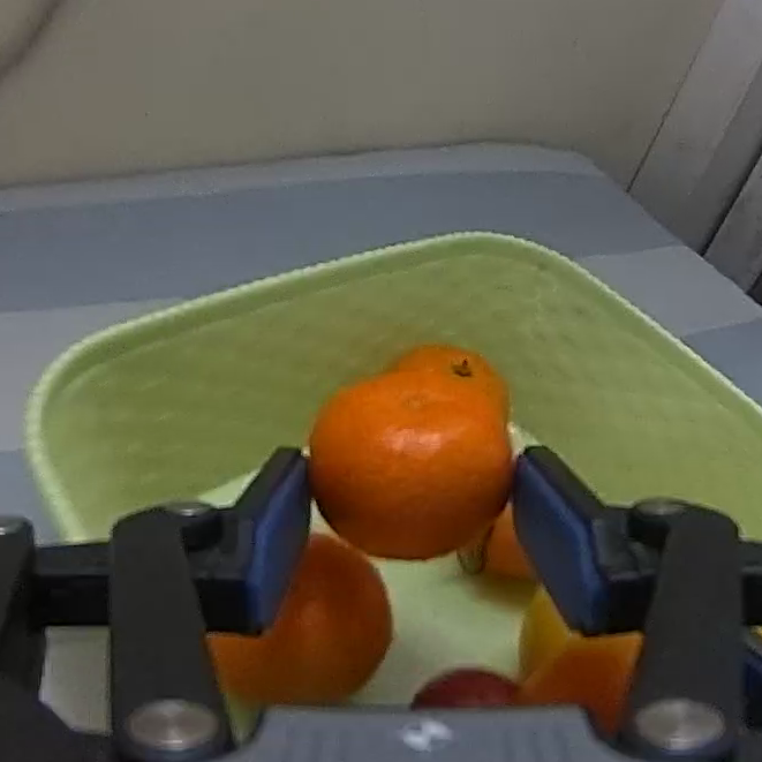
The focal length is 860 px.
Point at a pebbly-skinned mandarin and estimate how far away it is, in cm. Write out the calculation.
Position in the image: (408, 468)
Edge pixels: (406, 371), (415, 558)
Size in the image = sqrt((415 - 406)^2 + (558 - 371)^2) = 187 px
Real size: about 3.2 cm
Depth = focal length * real size / size in the image = 860 * 3.2 / 187 = 14.7 cm
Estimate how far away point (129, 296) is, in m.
0.279
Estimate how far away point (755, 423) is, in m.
0.225
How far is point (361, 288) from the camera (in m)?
0.233
